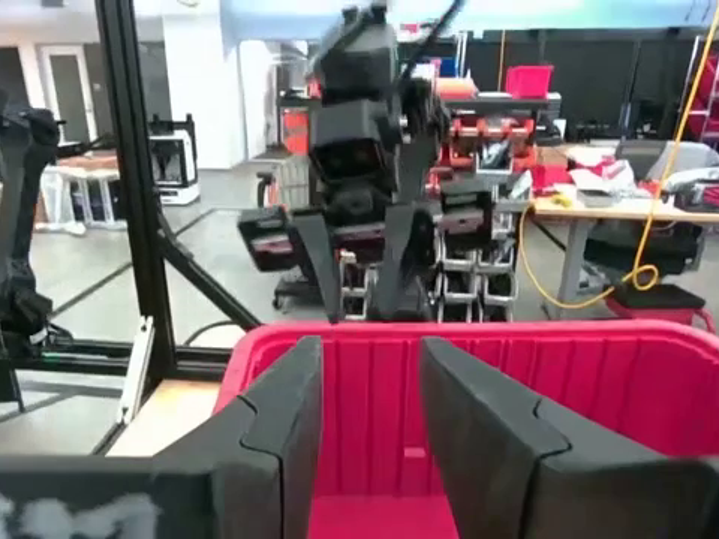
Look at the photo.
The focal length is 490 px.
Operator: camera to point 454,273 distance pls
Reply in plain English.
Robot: I'd say 7.6 feet.
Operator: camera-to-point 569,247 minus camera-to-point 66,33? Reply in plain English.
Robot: I'd say -6.2 feet.
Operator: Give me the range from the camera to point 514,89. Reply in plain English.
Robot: Looks like 6.7 feet.
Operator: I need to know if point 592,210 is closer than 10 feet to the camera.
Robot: yes
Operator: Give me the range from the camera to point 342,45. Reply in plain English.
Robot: About 1.1 feet from the camera.
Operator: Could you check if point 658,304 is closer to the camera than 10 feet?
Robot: yes
